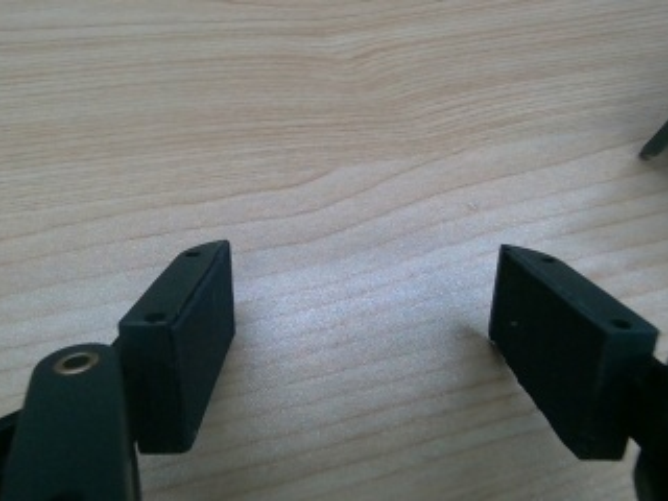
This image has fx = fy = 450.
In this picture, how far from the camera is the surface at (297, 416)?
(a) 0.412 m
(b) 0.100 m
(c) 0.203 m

b

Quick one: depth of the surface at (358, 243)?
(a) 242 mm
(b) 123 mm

b

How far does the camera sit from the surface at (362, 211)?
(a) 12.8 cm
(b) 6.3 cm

a

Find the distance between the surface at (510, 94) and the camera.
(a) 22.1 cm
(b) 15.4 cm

b

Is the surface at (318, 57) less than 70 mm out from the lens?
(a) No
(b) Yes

a

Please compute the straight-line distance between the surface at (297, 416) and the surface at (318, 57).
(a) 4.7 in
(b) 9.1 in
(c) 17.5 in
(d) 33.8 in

a

